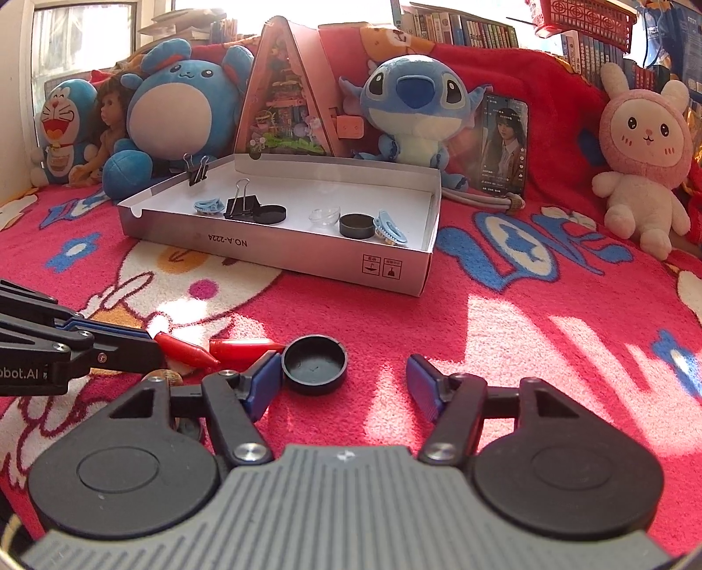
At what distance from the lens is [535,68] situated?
0.367m

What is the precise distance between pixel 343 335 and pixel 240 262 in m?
0.112

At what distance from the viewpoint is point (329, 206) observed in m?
0.350

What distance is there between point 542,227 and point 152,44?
0.766 meters

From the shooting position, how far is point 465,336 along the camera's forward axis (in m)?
0.193

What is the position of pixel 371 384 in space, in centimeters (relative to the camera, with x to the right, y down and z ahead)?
(1.2, 5.4, 16.3)

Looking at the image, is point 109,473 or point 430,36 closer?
point 109,473

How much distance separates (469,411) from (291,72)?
0.472 meters

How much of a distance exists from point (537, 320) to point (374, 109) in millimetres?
328

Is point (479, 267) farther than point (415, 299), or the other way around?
point (479, 267)

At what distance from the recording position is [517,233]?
0.313 m

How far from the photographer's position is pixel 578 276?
25.2 centimetres

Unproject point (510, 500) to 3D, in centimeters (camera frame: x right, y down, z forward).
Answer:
(2.7, 3.6, 3.9)

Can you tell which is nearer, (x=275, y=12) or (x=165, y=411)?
(x=165, y=411)

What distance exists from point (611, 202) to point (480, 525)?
511 mm

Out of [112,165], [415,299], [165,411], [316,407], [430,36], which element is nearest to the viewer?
[165,411]

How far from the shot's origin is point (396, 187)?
16.06 inches

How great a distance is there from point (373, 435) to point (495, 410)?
0.073m

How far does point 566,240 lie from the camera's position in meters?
0.312

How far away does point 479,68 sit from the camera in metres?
0.414

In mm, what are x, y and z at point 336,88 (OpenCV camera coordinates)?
(-18, -303, 455)

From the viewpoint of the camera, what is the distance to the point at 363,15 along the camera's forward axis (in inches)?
22.24

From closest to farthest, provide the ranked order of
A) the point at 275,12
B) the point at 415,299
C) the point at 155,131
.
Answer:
1. the point at 415,299
2. the point at 155,131
3. the point at 275,12
